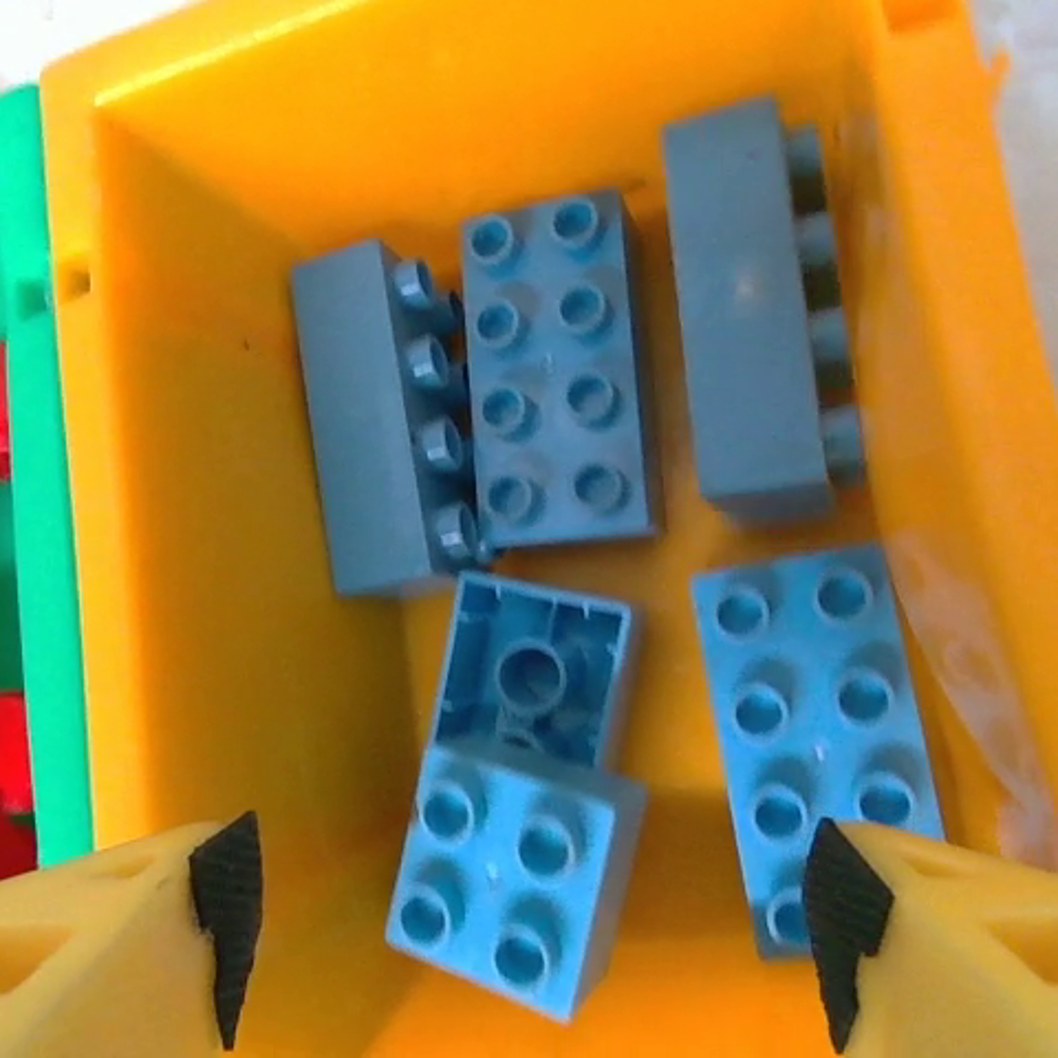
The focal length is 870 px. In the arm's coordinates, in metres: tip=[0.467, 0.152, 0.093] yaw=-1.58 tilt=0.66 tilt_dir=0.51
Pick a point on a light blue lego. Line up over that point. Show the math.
Light blue lego: pixel (536, 673)
Where the gripper would land: (622, 801)
Gap right in the picture ≈ -0.019 m
Gap up in the picture ≈ 0.019 m
Picture right, in the arm's axes = (cos(yaw), sin(yaw)) = (cos(-1.58), sin(-1.58)) = (-0.009, -1.000)
Picture up, in the arm's axes = (-sin(yaw), cos(yaw)) = (1.000, -0.009)
Move = gap right × picture right + gap up × picture up = -0.019 × (-0.009, -1.000) + 0.019 × (1.000, -0.009) = (0.019, 0.019) m
Target = tip + move = (0.467, 0.152) + (0.019, 0.019) = (0.486, 0.171) m
Distance to move = √(0.019² + 0.019²) = 0.027 m
Already lined up (within 0.02 m)? 0.027 ≥ 0.02, so no
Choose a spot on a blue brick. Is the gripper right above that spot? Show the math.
Blue brick: pixel (801, 633)
Where the gripper would land: (622, 801)
Gap right in the picture ≈ 0.026 m
Gap up in the picture ≈ 0.025 m
Picture right, in the arm's axes = (cos(yaw), sin(yaw)) = (cos(-1.58), sin(-1.58)) = (-0.009, -1.000)
Picture up, in the arm's axes = (-sin(yaw), cos(yaw)) = (1.000, -0.009)
Move = gap right × picture right + gap up × picture up = 0.026 × (-0.009, -1.000) + 0.025 × (1.000, -0.009) = (0.025, -0.026) m
Target = tip + move = (0.467, 0.152) + (0.025, -0.026) = (0.492, 0.126) m
Distance to move = √(0.025² + (-0.026)²) = 0.036 m
Lined up (within 0.02 m)? 0.036 ≥ 0.02, so no
